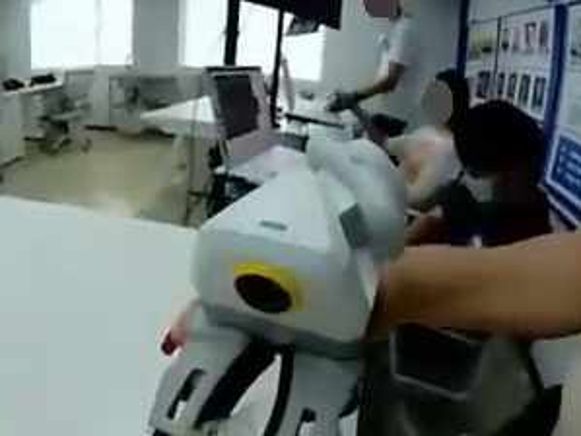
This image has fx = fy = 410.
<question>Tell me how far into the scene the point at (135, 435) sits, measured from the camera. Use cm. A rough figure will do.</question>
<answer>Approx. 38 cm</answer>
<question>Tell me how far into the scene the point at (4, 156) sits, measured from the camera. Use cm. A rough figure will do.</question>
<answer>Approx. 342 cm</answer>
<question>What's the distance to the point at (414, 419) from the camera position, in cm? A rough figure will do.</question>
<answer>Approx. 143 cm</answer>
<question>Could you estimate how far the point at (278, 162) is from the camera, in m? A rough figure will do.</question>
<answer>Approx. 1.08 m</answer>
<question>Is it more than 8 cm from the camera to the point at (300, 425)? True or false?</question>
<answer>True</answer>
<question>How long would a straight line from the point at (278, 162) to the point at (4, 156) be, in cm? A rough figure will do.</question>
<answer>Approx. 368 cm</answer>
